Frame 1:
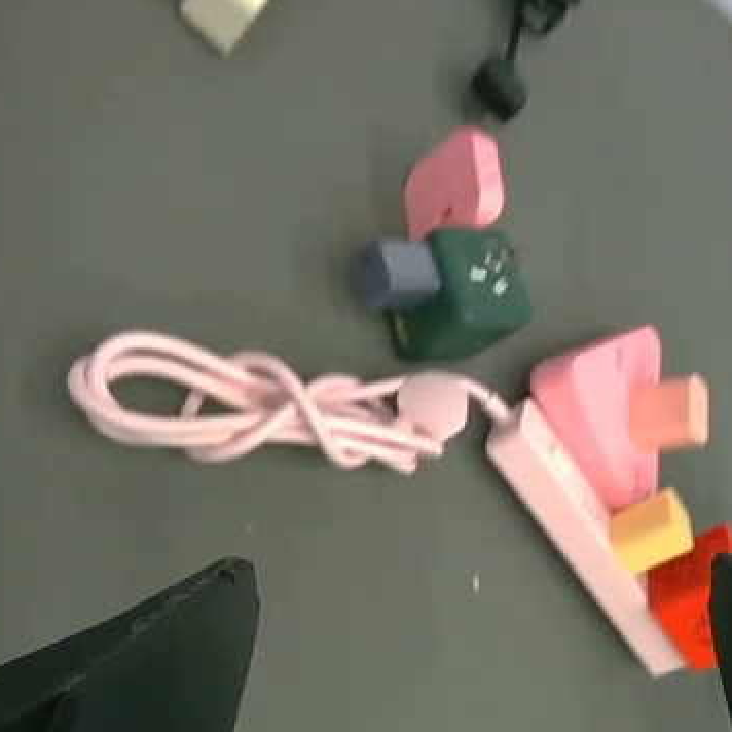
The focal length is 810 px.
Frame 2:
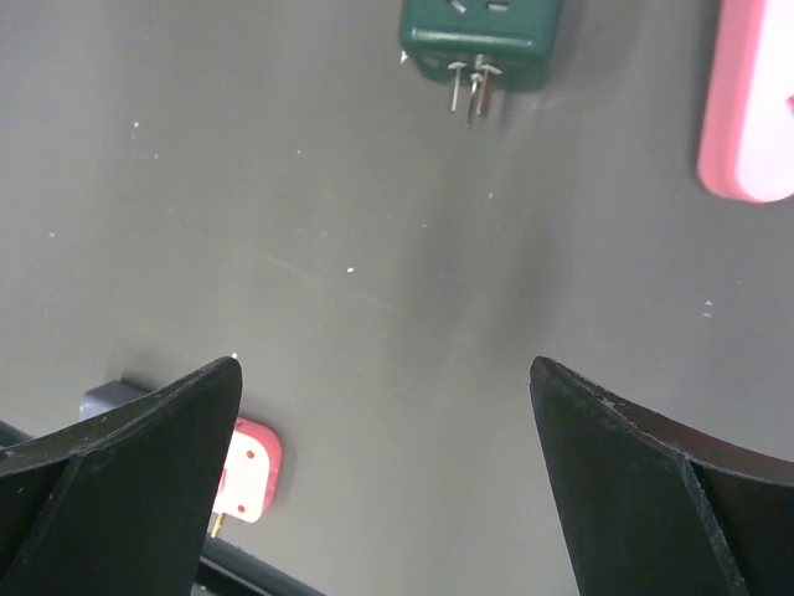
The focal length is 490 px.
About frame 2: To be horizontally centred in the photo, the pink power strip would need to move left.
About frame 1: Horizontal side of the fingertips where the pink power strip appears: right
